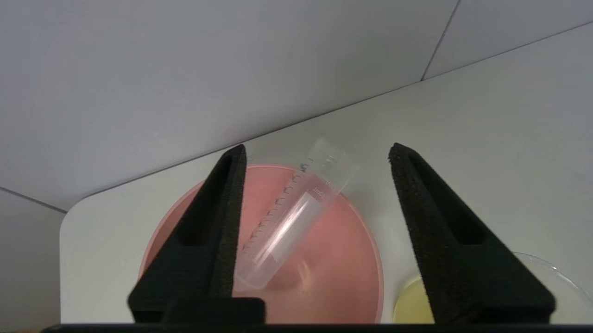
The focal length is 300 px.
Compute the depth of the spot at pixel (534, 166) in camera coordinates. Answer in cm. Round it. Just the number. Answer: 29
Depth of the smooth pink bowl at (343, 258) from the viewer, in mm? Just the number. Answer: 215
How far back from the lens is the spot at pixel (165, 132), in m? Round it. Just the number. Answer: 0.25
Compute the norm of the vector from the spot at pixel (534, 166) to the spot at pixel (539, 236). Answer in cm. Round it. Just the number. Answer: 7
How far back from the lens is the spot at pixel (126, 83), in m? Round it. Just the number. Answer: 0.20
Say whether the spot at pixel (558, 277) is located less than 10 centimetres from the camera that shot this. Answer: no
